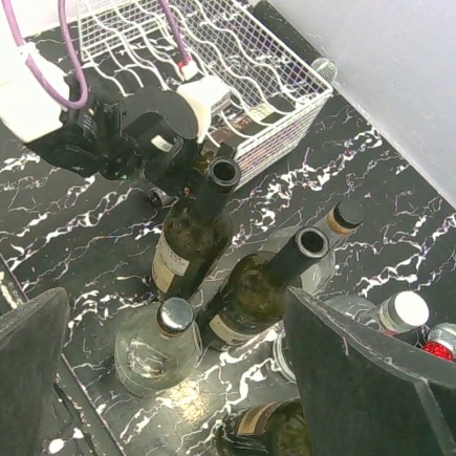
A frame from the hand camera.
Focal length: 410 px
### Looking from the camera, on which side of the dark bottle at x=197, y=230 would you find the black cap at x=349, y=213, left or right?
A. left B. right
B

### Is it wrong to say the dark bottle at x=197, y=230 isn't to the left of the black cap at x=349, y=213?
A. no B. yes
B

